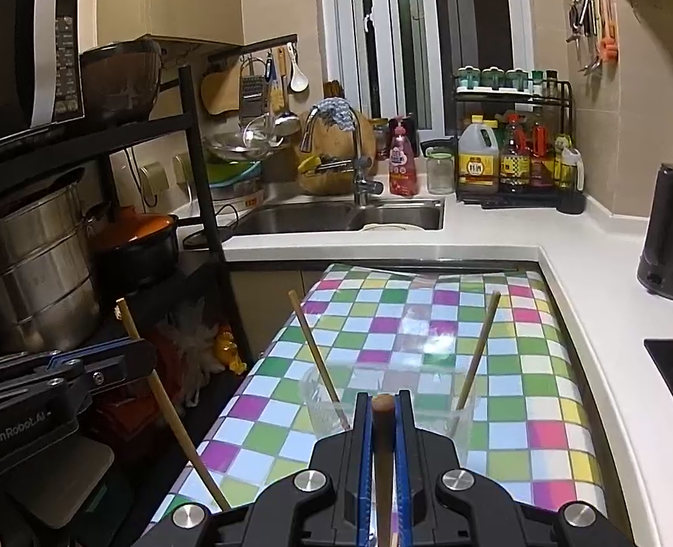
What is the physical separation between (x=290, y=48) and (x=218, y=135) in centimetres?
42.5

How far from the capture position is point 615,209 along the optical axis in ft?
2.68

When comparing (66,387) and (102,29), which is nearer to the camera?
(66,387)

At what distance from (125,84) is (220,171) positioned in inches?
25.92

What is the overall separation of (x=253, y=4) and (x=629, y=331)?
5.298 feet

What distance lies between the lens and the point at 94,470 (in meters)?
0.62

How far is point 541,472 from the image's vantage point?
13.89 inches

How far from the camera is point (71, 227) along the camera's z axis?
24.77 inches

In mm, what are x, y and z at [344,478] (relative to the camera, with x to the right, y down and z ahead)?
(1, 46, 79)

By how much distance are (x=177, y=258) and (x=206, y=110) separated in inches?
33.17

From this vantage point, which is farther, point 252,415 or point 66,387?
point 252,415

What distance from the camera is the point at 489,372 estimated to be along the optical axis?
530mm

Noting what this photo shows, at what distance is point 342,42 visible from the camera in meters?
1.38

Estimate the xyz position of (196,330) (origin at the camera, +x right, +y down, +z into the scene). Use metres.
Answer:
(-0.421, 0.160, 1.115)

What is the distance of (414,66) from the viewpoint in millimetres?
1341

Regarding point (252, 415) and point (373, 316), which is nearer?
point (252, 415)

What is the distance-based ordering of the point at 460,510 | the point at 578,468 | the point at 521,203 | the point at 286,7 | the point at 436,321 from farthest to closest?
the point at 286,7, the point at 521,203, the point at 436,321, the point at 578,468, the point at 460,510

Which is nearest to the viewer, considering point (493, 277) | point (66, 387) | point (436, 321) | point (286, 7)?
point (66, 387)

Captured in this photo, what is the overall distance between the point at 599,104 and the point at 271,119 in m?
1.12

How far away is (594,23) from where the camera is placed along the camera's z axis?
0.73m

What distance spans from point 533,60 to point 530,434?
1.31 meters

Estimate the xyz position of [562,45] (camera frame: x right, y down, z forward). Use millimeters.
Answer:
(755, -834, 1045)

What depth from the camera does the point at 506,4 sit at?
1107 millimetres
